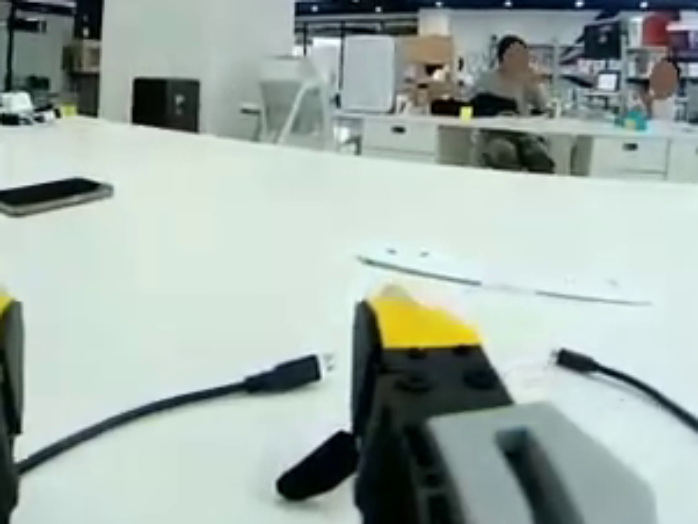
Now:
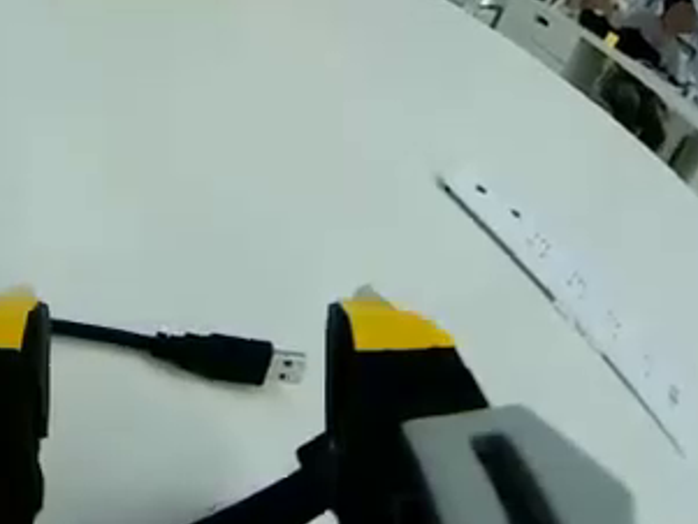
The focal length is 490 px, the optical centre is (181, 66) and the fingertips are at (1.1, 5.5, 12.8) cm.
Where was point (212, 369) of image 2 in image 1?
[287, 383]
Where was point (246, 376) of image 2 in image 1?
[310, 377]
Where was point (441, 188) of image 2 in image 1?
[361, 262]
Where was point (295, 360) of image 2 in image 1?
[330, 360]
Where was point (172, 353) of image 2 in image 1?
[259, 385]
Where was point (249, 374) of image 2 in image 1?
[310, 376]
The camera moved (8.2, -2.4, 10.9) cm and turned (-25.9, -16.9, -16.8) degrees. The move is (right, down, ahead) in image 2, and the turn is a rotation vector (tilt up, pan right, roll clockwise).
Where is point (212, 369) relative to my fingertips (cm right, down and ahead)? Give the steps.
Same point in image 1: (287, 383)
Lens distortion: too large to triangulate
Estimated depth ≈ 14.8 cm
Right of the camera ≈ 1.1 cm
Down from the camera ≈ 10.6 cm
Offset = (right, down, depth) - fingertips = (1.1, 10.6, 14.8) - (1.1, 5.5, 12.8) = (0.0, 5.1, 2.0) cm
Between the fingers? no
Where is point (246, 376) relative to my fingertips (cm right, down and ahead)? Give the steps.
Same point in image 1: (310, 377)
Lens distortion: too large to triangulate
Estimated depth ≈ 14.6 cm
Right of the camera ≈ 2.3 cm
Down from the camera ≈ 10.9 cm
Offset = (right, down, depth) - fingertips = (2.3, 10.9, 14.6) - (1.1, 5.5, 12.8) = (1.2, 5.4, 1.8) cm
Between the fingers? no
